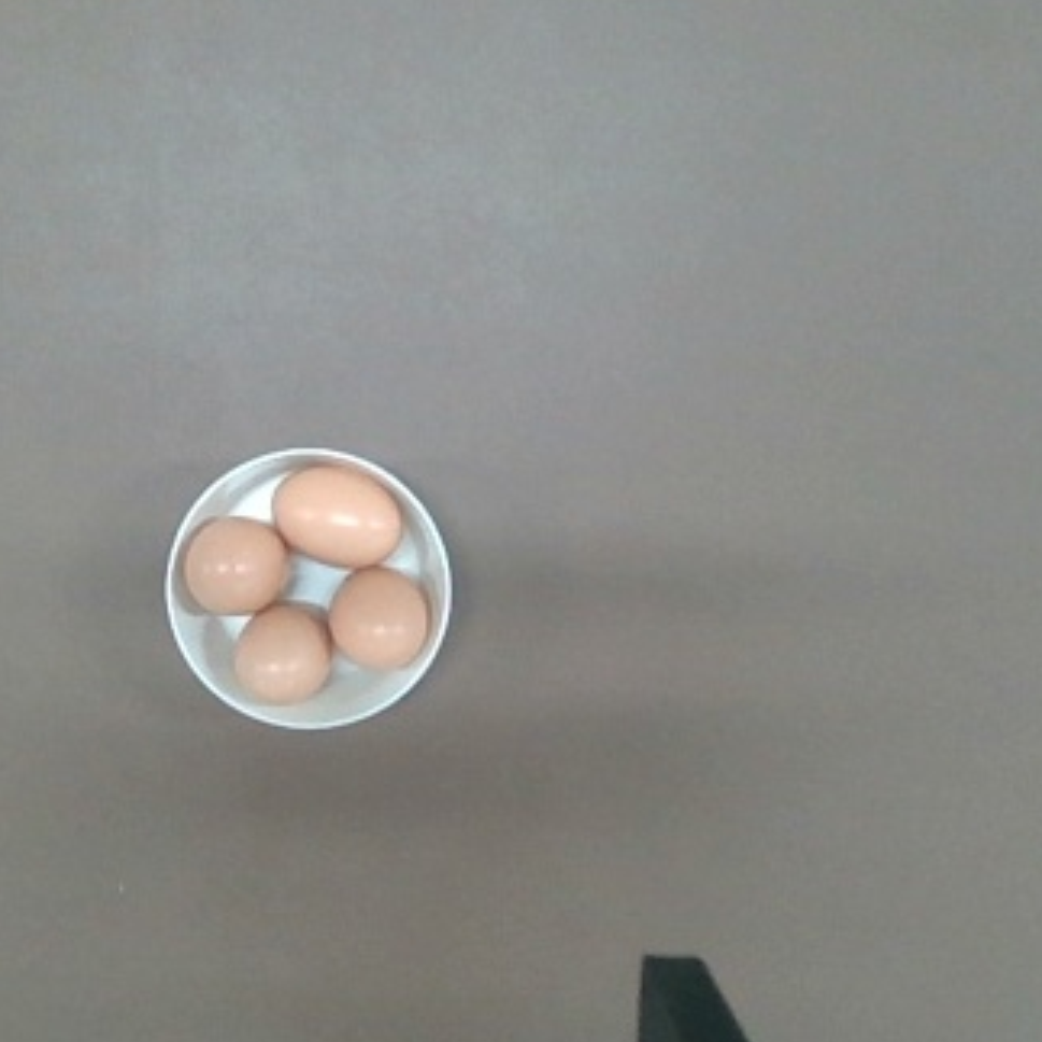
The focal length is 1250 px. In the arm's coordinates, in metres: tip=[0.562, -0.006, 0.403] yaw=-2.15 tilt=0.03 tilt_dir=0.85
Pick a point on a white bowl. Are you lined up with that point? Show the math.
White bowl: at (353, 695)
Going straight down, the gripper lands at: (355, 572)
Gap right in the image ≈ -0.002 m
Gap up in the image ≈ -0.052 m
Image right, in the arm's axes = (cos(yaw), sin(yaw)) = (cos(-2.15), sin(-2.15)) = (-0.547, -0.837)
Image up, in the arm's axes = (-sin(yaw), cos(yaw)) = (0.837, -0.547)
Move = gap right × image right + gap up × image up = -0.002 × (-0.547, -0.837) + (-0.052) × (0.837, -0.547) = (-0.042, 0.030) m
New position = tip + move = (0.562, -0.006) + (-0.042, 0.030) = (0.520, 0.024) m
Length of the move = √((-0.042)² + 0.030²) = 0.052 m
Lined up (within 0.02 m)? 0.052 ≥ 0.02, so no
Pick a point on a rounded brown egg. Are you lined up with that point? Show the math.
Rounded brown egg: at (382, 608)
Going straight down, the gripper lands at: (355, 572)
Gap right in the image ≈ 0.011 m
Gap up in the image ≈ -0.013 m
Image right, in the arm's axes = (cos(yaw), sin(yaw)) = (cos(-2.15), sin(-2.15)) = (-0.547, -0.837)
Image up, in the arm's axes = (-sin(yaw), cos(yaw)) = (0.837, -0.547)
Move = gap right × image right + gap up × image up = 0.011 × (-0.547, -0.837) + (-0.013) × (0.837, -0.547) = (-0.017, -0.002) m
New position = tip + move = (0.562, -0.006) + (-0.017, -0.002) = (0.545, -0.008) m
Length of the move = √((-0.017)² + (-0.002)²) = 0.017 m
Lined up (within 0.02 m)? 0.017 < 0.02, so yes
